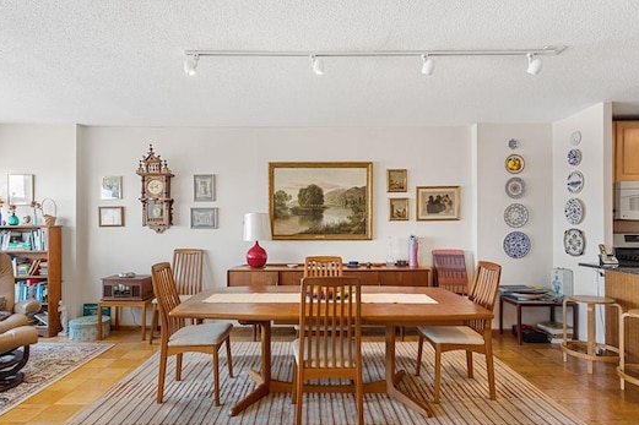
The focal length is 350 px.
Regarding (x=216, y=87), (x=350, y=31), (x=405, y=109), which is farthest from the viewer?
(x=405, y=109)

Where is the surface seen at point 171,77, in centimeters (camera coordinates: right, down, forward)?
(-130, -117, 306)

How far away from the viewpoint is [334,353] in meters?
2.22

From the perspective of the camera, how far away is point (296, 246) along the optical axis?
467 cm

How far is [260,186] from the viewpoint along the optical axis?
4673 mm

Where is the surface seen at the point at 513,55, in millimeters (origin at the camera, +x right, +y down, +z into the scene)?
(1453, -1181, 2748)

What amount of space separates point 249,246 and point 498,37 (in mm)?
3474

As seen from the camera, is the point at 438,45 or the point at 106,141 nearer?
the point at 438,45

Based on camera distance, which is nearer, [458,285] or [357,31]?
[357,31]

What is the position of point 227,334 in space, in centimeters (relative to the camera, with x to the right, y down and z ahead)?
(-74, 98, 276)

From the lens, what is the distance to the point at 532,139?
4674 millimetres

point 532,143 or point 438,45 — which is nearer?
point 438,45

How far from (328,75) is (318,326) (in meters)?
2.09

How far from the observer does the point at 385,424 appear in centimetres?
234

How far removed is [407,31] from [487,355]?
2.40m

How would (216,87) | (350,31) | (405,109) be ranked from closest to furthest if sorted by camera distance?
(350,31) → (216,87) → (405,109)

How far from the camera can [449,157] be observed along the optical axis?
15.6ft

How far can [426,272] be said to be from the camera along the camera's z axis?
169 inches

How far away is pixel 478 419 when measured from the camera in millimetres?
2427

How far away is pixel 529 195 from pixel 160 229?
4814 mm

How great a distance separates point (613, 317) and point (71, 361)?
17.8ft

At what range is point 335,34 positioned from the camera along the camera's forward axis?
240 cm

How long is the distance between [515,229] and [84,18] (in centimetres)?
489
